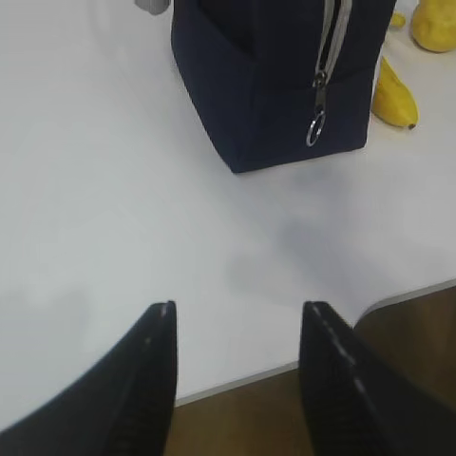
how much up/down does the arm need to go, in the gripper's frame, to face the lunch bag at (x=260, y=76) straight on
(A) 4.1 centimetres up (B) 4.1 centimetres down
A
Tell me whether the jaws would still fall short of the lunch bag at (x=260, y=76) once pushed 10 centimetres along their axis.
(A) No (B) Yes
B
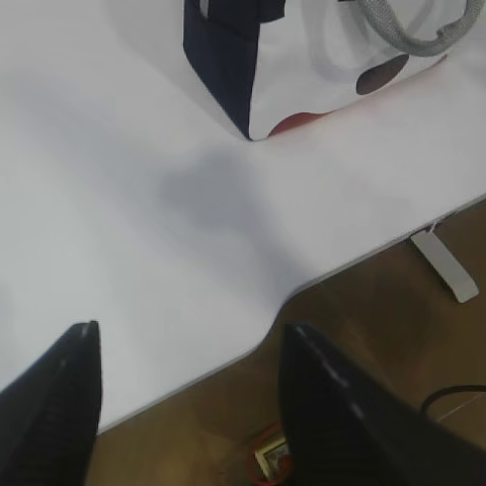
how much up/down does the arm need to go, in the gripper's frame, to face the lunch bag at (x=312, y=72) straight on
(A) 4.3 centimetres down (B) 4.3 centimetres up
B
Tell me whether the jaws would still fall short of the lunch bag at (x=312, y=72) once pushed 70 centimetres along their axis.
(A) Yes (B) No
B
